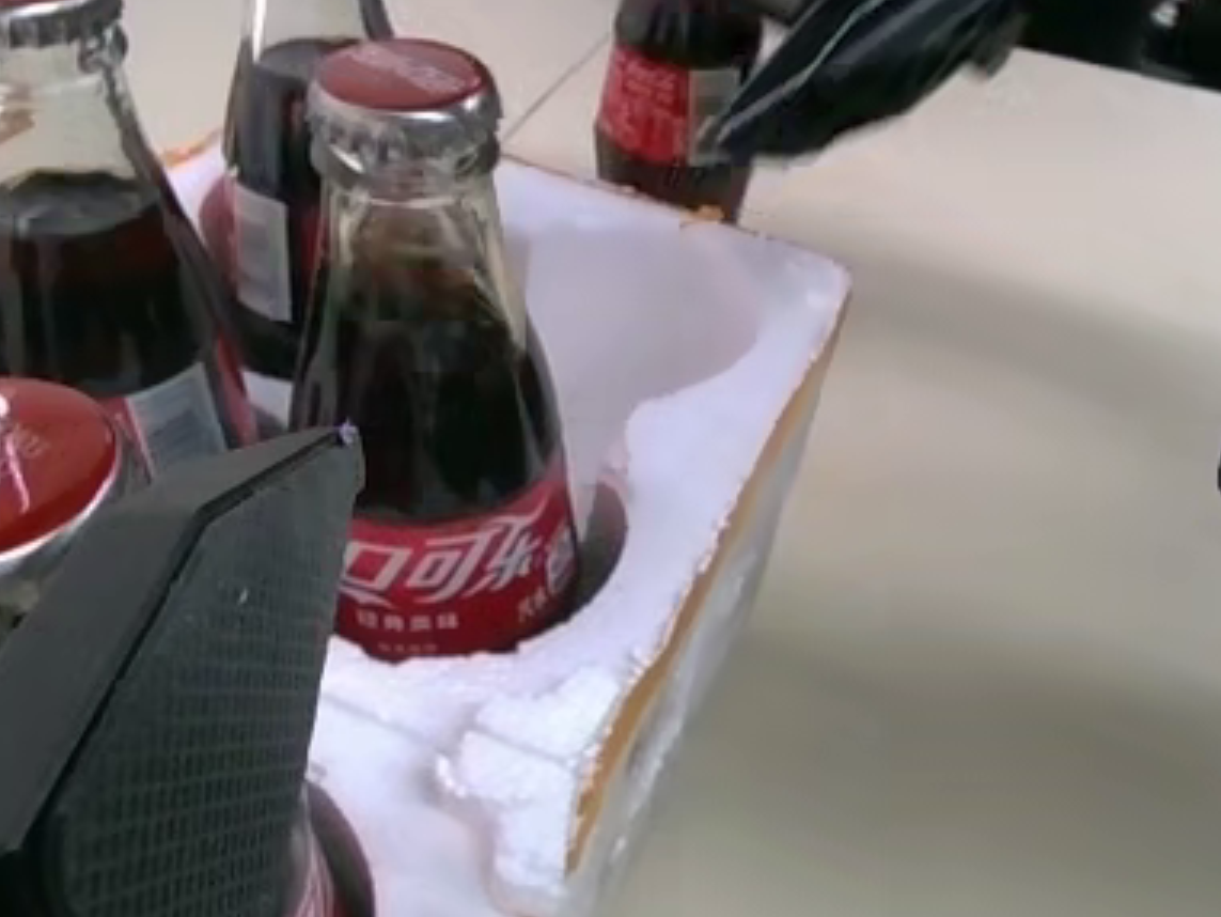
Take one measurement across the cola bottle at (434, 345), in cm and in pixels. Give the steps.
Real span ≈ 4.0 cm
Edge pixels: (302, 371), (532, 327)
Span in pixels = √((532 − 302)² + (371 − 327)²) = 234 px
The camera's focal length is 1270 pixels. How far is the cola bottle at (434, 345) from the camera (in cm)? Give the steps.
Distance from the camera = focal length × real span ÷ span in pixels = 1270 × 4.0 ÷ 234 = 21.7 cm
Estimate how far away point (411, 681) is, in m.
0.212
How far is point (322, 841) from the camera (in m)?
0.190
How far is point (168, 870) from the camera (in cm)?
6.7
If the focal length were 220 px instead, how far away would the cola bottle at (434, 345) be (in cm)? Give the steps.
Distance from the camera = focal length × real span ÷ span in pixels = 220 × 4.0 ÷ 234 = 3.8 cm
